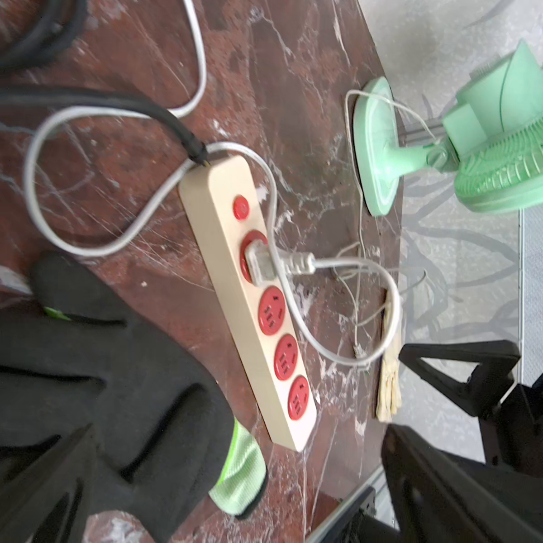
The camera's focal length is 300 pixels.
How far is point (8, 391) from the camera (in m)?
0.119
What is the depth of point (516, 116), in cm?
39.4
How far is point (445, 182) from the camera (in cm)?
74.7
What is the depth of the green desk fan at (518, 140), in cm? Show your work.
Actual size ≈ 17.6 cm
Edges: (492, 64), (540, 203)
Apparent size = √((540 − 492)² + (203 − 64)²) = 147 px
Depth = focal length × actual size / apparent size = 300 × 17.6 / 147 = 35.9 cm
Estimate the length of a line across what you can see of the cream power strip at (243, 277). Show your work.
Actual size ≈ 23.9 cm
Edges: (210, 165), (295, 450)
Apparent size = √((295 − 210)² + (450 − 165)²) = 297 px
